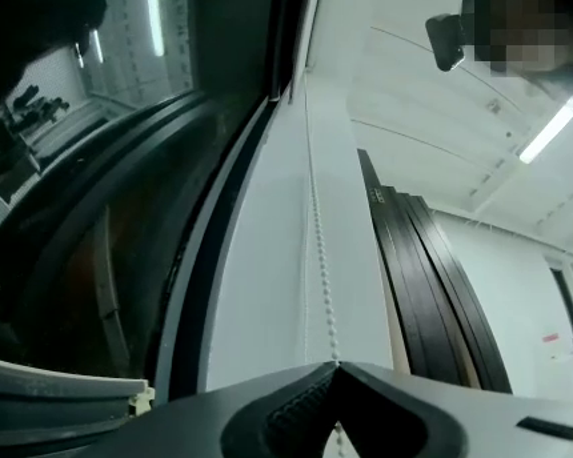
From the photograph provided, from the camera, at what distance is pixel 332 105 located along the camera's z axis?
754mm

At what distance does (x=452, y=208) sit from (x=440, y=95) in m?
1.381

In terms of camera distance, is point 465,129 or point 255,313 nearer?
point 255,313

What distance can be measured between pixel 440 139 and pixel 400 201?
1.412 metres

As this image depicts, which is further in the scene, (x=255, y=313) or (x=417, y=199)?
(x=417, y=199)

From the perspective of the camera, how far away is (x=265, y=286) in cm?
27.6

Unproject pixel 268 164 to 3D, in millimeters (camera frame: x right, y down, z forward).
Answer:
(-41, -142, 447)

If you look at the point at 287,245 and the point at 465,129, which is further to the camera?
the point at 465,129

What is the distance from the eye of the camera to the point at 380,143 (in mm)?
1619

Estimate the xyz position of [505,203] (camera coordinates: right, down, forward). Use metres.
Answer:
(2.810, -0.489, 1.704)

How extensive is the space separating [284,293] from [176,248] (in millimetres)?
149

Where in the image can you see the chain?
[323, 266]

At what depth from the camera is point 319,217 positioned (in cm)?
35.5

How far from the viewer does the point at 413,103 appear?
1.282 meters

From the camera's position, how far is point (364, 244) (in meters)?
0.338

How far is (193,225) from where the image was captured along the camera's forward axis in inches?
10.18

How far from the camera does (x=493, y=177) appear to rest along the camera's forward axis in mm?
1539

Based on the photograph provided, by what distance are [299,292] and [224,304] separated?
10.3cm
